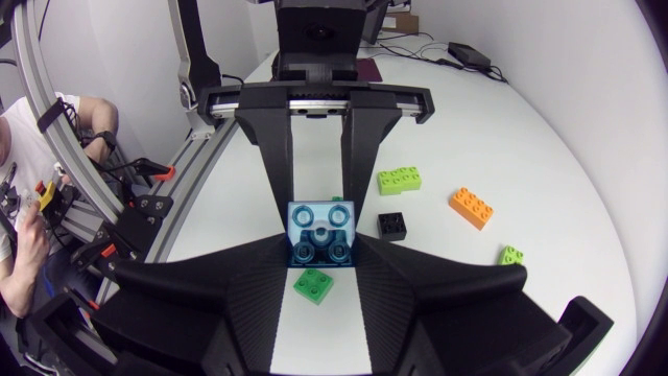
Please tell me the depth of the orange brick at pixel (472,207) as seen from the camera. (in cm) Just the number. 28.3
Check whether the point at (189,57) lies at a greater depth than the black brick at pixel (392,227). Yes.
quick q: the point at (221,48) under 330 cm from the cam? Yes.
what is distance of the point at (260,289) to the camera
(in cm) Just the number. 6.1
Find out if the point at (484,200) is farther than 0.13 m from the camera Yes.
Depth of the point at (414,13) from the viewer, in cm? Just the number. 176.5
